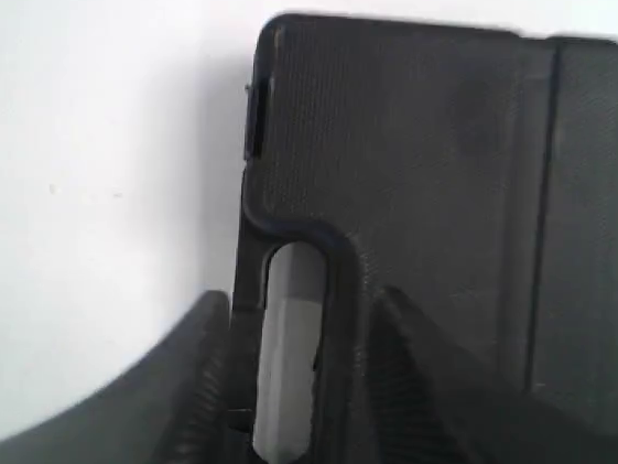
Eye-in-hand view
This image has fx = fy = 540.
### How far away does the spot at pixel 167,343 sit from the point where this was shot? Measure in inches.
3.6 in

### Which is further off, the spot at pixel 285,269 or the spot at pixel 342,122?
the spot at pixel 285,269

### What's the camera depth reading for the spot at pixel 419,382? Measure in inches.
3.9 in

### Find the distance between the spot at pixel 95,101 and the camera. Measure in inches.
10.6 in

